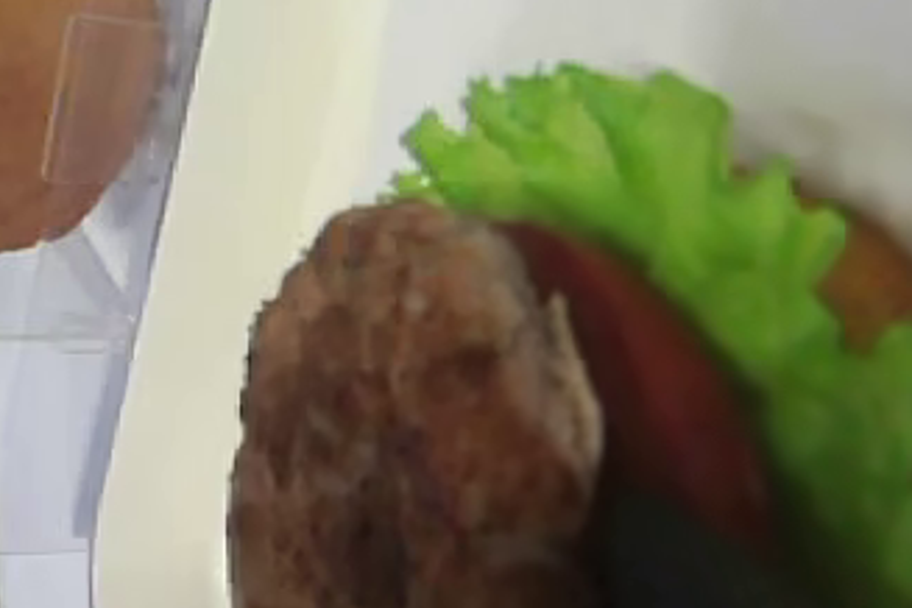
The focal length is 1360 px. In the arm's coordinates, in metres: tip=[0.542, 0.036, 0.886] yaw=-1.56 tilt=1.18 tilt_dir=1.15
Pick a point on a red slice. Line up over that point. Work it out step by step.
Red slice: pixel (659, 414)
Spot straight below the gripper: (429, 543)
Error right in the image ≈ 0.011 m
Error up in the image ≈ 0.013 m
Image right, in the arm's axes = (cos(yaw), sin(yaw)) = (cos(-1.56), sin(-1.56)) = (0.011, -1.000)
Image up, in the arm's axes = (-sin(yaw), cos(yaw)) = (1.000, 0.011)
Move = error right × image right + error up × image up = 0.011 × (0.011, -1.000) + 0.013 × (1.000, 0.011) = (0.013, -0.011) m
New position = tip + move = (0.542, 0.036) + (0.013, -0.011) = (0.555, 0.025) m
Distance to move = √(0.013² + (-0.011)²) = 0.017 m
Lined up before the move (within 0.02 m)? 0.017 < 0.02, so yes
